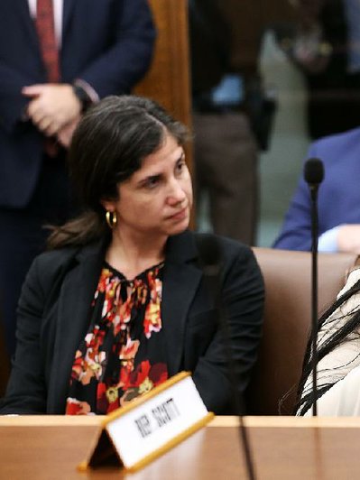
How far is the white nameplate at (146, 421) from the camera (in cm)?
288.7
